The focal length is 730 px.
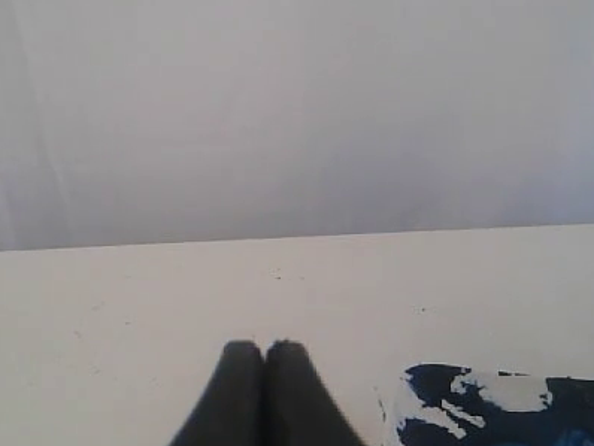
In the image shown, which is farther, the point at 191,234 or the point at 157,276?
the point at 191,234

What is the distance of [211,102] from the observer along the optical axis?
694 mm

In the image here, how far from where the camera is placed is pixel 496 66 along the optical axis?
0.688 m

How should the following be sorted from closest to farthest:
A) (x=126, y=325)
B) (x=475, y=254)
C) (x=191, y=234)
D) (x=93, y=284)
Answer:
1. (x=126, y=325)
2. (x=93, y=284)
3. (x=475, y=254)
4. (x=191, y=234)

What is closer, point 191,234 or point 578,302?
point 578,302

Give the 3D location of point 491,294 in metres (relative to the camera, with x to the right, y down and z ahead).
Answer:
(0.161, 0.059, 0.624)

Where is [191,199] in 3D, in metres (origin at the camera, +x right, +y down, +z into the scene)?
(-0.108, -0.025, 0.750)

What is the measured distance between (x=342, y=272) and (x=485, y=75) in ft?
0.752

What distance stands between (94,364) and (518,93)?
1.489 feet

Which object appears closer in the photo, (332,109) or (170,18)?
(170,18)

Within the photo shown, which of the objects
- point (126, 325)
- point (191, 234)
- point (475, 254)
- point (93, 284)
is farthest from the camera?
point (191, 234)

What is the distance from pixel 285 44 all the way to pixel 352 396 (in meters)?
0.326

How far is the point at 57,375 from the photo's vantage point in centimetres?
52.9

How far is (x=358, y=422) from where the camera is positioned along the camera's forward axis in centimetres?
48.8

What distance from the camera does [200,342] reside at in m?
0.564

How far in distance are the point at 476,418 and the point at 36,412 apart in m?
0.290

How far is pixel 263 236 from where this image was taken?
0.775m

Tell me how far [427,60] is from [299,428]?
2.068ft

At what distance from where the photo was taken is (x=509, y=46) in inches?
26.76

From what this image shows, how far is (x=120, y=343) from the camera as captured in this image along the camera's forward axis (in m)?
0.562

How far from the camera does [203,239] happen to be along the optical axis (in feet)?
2.536

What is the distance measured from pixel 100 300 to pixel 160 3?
0.266m

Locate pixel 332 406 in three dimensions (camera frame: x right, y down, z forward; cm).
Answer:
(0.4, 2.3, 9.4)
